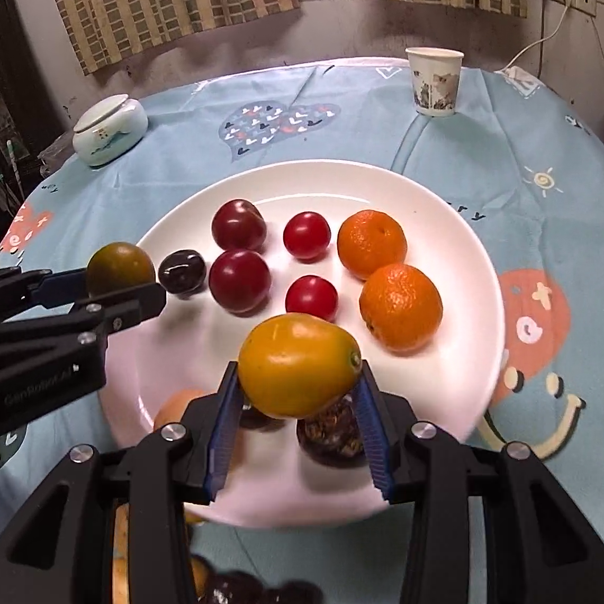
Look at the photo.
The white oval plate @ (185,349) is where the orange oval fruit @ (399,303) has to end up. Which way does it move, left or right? left
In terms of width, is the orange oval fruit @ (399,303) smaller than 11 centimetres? yes
